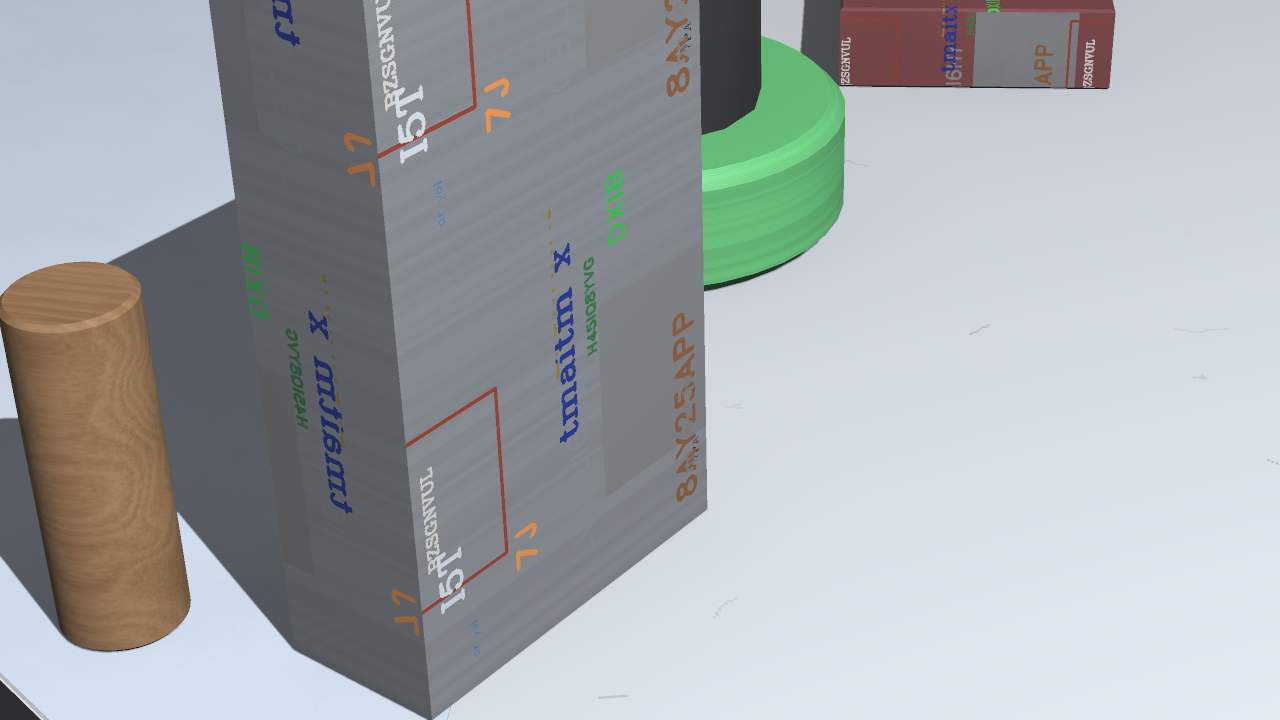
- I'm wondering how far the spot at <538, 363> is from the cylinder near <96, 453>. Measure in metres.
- approx. 0.089m
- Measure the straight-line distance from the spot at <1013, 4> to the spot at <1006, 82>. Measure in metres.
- approx. 0.024m
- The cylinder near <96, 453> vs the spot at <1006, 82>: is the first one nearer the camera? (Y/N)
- Y
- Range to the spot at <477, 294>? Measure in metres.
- approx. 0.422m
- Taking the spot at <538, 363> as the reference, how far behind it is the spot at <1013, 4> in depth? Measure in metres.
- approx. 0.252m
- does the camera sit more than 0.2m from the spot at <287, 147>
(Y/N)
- Y
